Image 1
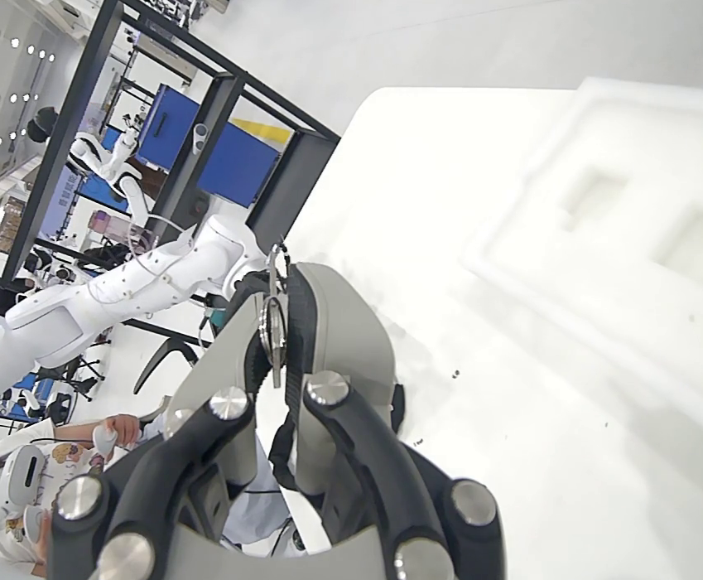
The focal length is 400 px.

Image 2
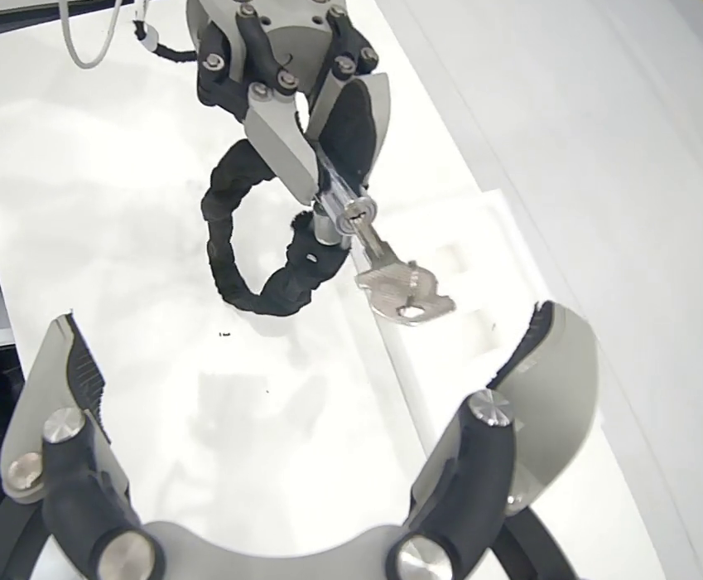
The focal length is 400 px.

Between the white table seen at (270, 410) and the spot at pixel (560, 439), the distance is 376 millimetres.
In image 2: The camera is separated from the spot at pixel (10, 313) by 366 millimetres.
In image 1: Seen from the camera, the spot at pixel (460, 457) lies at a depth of 391 millimetres.
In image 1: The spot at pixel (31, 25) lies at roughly 4632 millimetres from the camera.
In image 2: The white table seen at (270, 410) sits 422 millimetres from the camera.
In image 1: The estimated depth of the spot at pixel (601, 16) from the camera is 1144 millimetres.
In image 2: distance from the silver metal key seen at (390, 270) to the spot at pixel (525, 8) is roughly 1992 millimetres
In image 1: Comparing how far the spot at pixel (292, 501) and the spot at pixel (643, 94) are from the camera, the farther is the spot at pixel (292, 501).
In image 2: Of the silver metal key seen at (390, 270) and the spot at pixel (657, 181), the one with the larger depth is the spot at pixel (657, 181).
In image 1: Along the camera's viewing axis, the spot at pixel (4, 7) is 4128 millimetres out.
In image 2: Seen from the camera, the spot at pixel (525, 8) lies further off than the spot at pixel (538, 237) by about 297 millimetres.
